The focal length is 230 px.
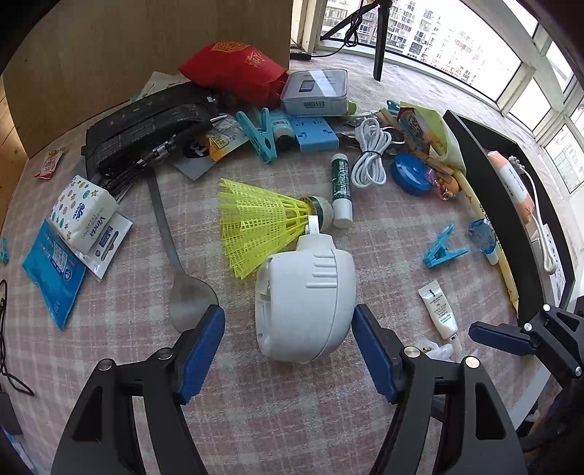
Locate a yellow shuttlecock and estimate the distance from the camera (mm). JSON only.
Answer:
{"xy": [263, 223], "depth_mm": 119}

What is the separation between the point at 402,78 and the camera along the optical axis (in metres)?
0.333

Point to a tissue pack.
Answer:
(84, 216)

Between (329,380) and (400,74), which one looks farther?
(400,74)

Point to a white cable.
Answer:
[371, 154]

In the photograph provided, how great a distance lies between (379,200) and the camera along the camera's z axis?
188 mm

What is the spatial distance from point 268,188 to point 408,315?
0.152 m

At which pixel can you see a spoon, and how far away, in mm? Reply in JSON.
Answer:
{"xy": [191, 297], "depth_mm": 138}

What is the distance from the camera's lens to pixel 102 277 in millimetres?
133

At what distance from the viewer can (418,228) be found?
0.182m

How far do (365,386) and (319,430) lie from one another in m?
0.045

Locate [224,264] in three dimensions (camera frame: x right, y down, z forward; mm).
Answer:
(-45, 12, 152)

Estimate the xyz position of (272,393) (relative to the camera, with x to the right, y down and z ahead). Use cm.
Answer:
(-1.1, 9.4, 12.3)

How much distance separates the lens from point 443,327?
140 mm

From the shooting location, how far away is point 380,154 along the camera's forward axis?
6.78 inches

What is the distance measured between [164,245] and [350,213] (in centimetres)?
14.3

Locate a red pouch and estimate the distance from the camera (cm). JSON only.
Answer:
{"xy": [237, 69], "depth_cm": 16.8}

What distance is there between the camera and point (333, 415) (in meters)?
0.119

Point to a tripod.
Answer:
(380, 37)

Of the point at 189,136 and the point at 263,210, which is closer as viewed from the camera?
the point at 263,210

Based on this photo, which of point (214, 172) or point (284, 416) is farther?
point (214, 172)

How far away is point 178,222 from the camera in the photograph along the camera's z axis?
0.161m
